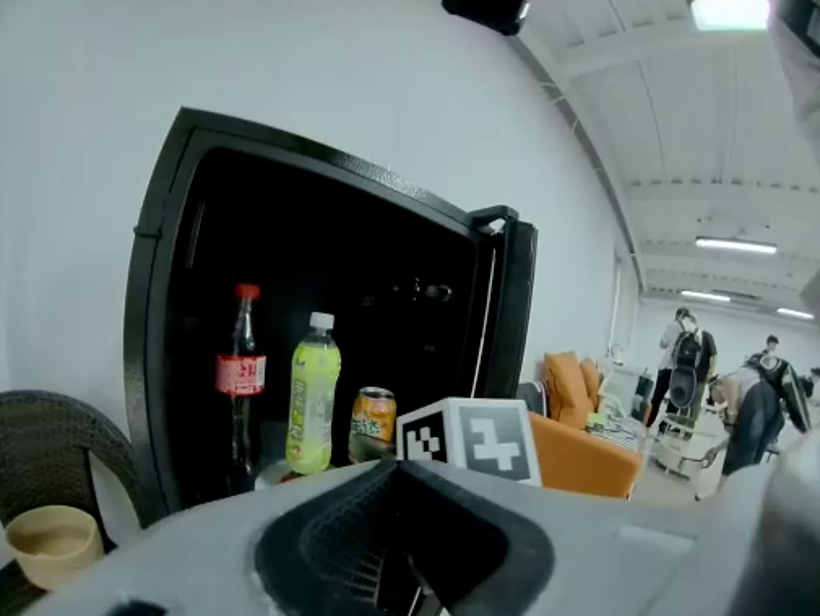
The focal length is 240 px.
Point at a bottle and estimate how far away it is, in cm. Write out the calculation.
Position in the image: (319, 360)
Opposite edges: (292, 391), (334, 395)
Size in the image = √((334 - 292)² + (395 - 391)²) = 42 px
Real size ≈ 5.5 cm
Depth = focal length · real size / size in the image = 240 · 5.5 / 42 = 31.4 cm
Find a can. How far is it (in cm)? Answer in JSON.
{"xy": [372, 425], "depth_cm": 33.7}
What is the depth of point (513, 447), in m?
0.15
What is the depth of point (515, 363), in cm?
29.5
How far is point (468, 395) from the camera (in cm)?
32.8
